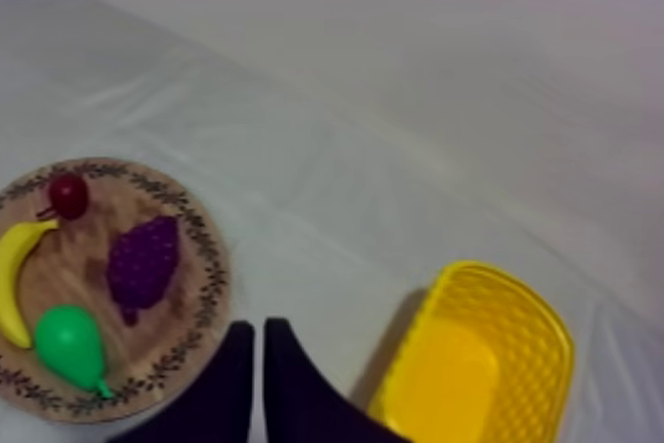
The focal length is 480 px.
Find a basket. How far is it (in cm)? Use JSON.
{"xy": [474, 362], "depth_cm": 49.7}
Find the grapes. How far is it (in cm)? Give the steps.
Position in the image: (144, 264)
Edges: (142, 222), (142, 309)
Apparent size = 309 - 222 = 87 px
True size: about 8.5 cm
Distance from the camera = focal length * true size / apparent size = 480 * 8.5 / 87 = 46.9 cm
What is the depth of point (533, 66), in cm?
49.2
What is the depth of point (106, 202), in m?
0.517
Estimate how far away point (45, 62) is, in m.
0.623
